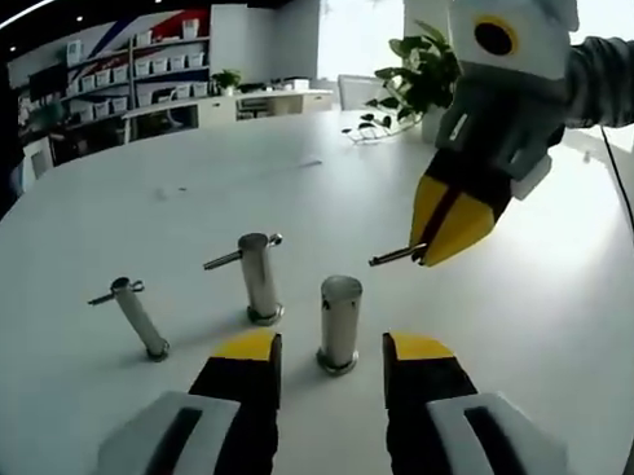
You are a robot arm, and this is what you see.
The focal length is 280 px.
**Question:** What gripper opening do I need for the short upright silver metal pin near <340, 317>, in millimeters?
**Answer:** 19 mm

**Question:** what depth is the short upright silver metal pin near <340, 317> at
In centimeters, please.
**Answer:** 12.7 cm

